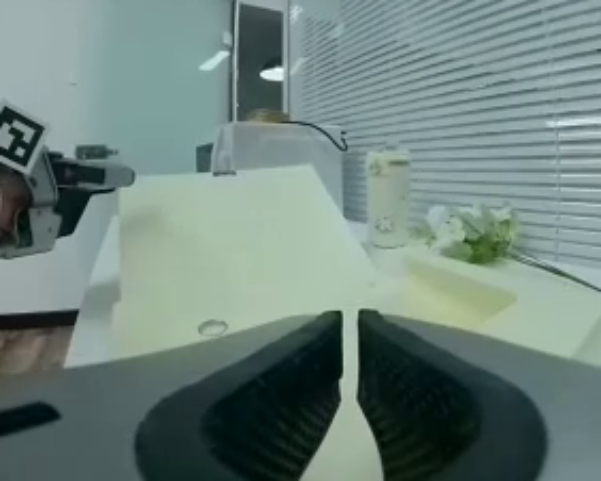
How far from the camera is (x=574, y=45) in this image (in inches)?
12.64

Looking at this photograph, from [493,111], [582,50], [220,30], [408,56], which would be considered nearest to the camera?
[582,50]

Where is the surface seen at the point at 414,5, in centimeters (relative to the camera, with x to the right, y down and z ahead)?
(25.6, -53.4, 57.2)

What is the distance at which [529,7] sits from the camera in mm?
359

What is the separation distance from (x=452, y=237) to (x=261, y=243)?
0.904ft

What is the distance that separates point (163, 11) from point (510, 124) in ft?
6.64

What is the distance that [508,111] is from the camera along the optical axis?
1.502 ft

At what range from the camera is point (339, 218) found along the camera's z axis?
0.50 m

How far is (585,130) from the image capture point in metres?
0.35

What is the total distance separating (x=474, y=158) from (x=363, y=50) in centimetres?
45.5

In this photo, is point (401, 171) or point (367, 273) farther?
point (401, 171)

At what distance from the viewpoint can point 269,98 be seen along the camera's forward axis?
6.217 feet

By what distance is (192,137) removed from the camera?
5.971 feet

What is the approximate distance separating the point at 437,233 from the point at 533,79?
312 millimetres

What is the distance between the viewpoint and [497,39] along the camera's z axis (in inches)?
16.98

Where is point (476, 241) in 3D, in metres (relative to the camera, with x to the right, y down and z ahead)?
(0.261, 0.012, 0.446)

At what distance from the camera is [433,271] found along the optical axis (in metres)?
0.36

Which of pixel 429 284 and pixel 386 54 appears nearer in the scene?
pixel 429 284

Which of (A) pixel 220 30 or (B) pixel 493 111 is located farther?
(A) pixel 220 30

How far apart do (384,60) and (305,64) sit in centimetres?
41.0

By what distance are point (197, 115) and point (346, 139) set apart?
127.5cm

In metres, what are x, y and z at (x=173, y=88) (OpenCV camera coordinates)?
(-0.779, -0.855, 1.715)

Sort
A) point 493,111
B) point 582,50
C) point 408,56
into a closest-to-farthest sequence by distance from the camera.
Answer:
point 582,50 → point 493,111 → point 408,56
